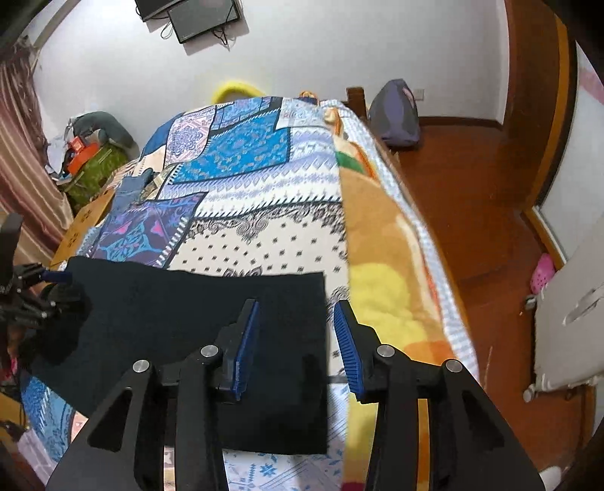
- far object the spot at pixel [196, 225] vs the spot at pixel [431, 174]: The spot at pixel [431, 174].
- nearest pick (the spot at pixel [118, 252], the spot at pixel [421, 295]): The spot at pixel [421, 295].
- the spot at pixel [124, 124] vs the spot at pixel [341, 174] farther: The spot at pixel [124, 124].
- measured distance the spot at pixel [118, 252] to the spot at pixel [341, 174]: 381mm.
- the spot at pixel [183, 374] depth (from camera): 61mm.
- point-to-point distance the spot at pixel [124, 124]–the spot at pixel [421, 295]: 2054mm.
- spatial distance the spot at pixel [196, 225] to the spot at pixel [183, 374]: 312mm.
